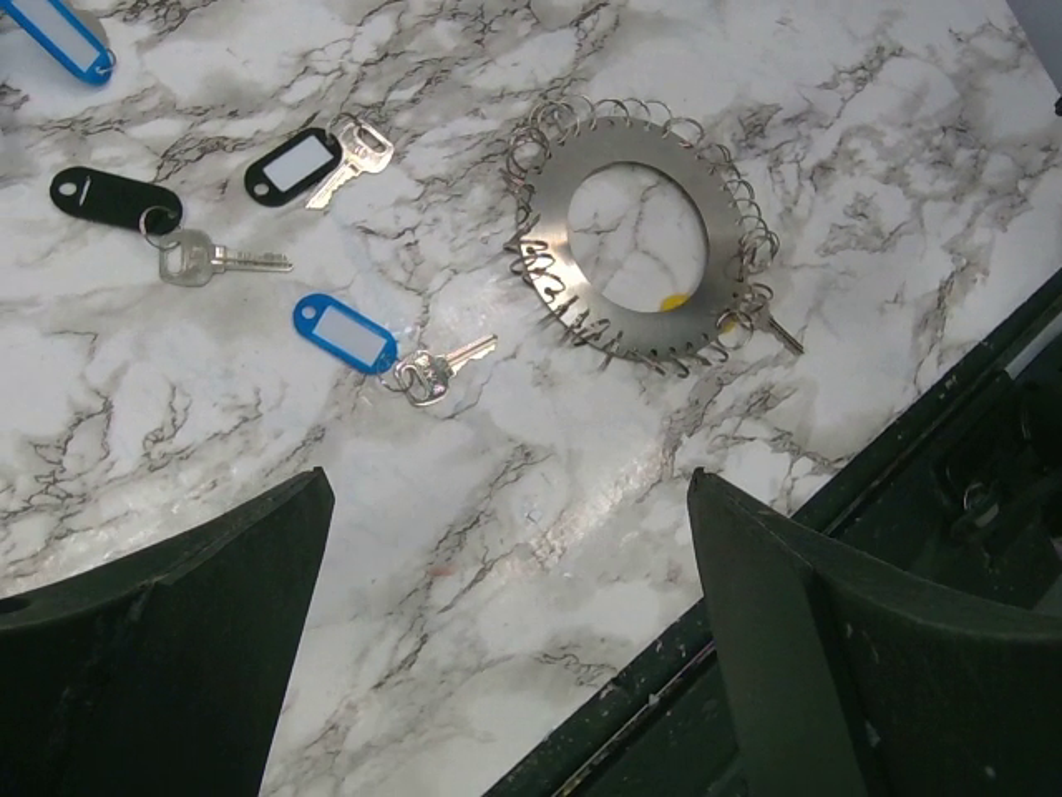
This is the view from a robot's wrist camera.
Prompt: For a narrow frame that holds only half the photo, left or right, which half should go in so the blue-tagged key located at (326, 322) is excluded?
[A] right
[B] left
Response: [A]

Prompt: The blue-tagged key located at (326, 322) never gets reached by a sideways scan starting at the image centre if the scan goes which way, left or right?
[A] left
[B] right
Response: [B]

